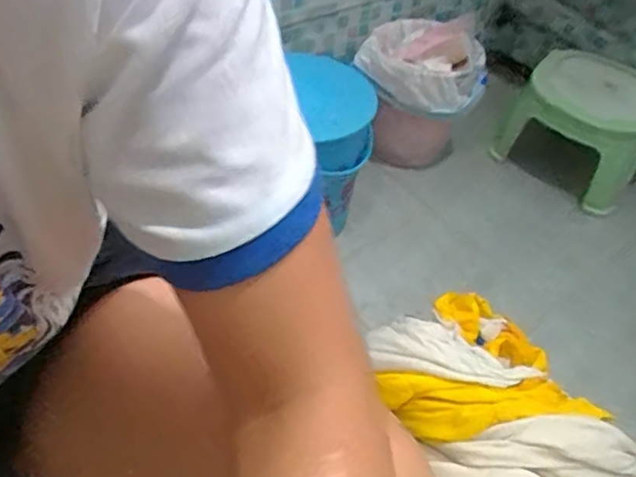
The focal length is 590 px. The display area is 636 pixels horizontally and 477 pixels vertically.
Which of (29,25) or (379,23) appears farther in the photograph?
(379,23)

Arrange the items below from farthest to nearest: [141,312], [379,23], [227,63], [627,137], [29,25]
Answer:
[379,23] → [627,137] → [141,312] → [227,63] → [29,25]

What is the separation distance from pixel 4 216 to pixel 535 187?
1141 mm

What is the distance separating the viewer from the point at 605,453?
55.9cm

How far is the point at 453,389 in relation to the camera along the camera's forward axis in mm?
605

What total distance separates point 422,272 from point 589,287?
0.985 feet

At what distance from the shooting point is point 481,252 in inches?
44.17

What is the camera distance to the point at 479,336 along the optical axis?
712mm

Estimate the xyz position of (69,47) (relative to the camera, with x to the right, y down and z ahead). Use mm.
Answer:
(-77, -59, 184)

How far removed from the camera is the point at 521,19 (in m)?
1.549

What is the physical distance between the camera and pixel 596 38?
123.9cm

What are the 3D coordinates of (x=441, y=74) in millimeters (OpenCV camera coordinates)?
(231, -307, 1104)

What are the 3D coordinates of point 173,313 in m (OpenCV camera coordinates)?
(-0.100, 0.052, 0.410)

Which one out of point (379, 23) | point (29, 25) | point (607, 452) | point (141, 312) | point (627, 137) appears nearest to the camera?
point (29, 25)

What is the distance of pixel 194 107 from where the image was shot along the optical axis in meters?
0.203

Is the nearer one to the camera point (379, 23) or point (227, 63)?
point (227, 63)

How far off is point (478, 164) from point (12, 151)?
1.236m

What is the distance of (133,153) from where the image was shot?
20.7 cm

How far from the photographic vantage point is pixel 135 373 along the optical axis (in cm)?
42.3

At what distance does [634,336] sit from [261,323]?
35.49 inches

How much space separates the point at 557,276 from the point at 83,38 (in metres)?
1.063

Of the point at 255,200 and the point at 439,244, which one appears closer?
the point at 255,200

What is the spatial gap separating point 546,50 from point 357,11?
0.537 meters
